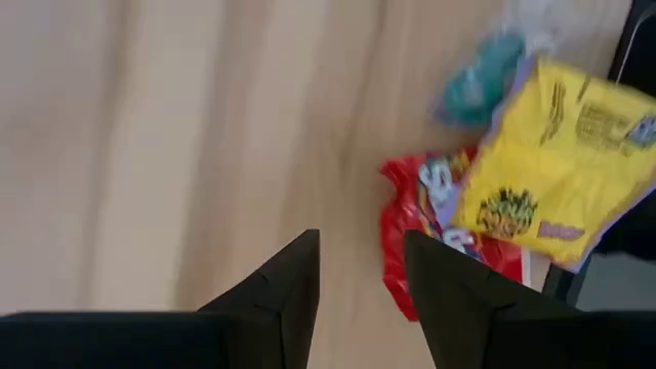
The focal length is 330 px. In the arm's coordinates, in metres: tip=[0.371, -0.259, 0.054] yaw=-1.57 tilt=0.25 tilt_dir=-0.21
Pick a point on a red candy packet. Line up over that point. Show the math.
Red candy packet: at (426, 175)
Going straight down, the gripper lands at: (345, 214)
Error right in the image ≈ 0.037 m
Error up in the image ≈ 0.019 m
Image right, in the arm's axes = (cos(yaw), sin(yaw)) = (cos(-1.57), sin(-1.57)) = (0.001, -1.000)
Image up, in the arm's axes = (-sin(yaw), cos(yaw)) = (1.000, 0.001)
Move = error right × image right + error up × image up = 0.037 × (0.001, -1.000) + 0.019 × (1.000, 0.001) = (0.019, -0.037) m
Goal = tip + move = (0.371, -0.259) + (0.019, -0.037) = (0.390, -0.296) m
Length of the move = √(0.019² + (-0.037)²) = 0.042 m
Lined up already (within 0.02 m)? 0.042 ≥ 0.02, so no
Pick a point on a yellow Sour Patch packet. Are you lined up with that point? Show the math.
Yellow Sour Patch packet: at (561, 174)
Going straight down, the gripper lands at: (345, 214)
Error right in the image ≈ 0.091 m
Error up in the image ≈ 0.021 m
Image right, in the arm's axes = (cos(yaw), sin(yaw)) = (cos(-1.57), sin(-1.57)) = (0.001, -1.000)
Image up, in the arm's axes = (-sin(yaw), cos(yaw)) = (1.000, 0.001)
Move = error right × image right + error up × image up = 0.091 × (0.001, -1.000) + 0.021 × (1.000, 0.001) = (0.021, -0.091) m
Goal = tip + move = (0.371, -0.259) + (0.021, -0.091) = (0.392, -0.350) m
Length of the move = √(0.021² + (-0.091)²) = 0.093 m
Lined up (within 0.02 m)? 0.093 ≥ 0.02, so no
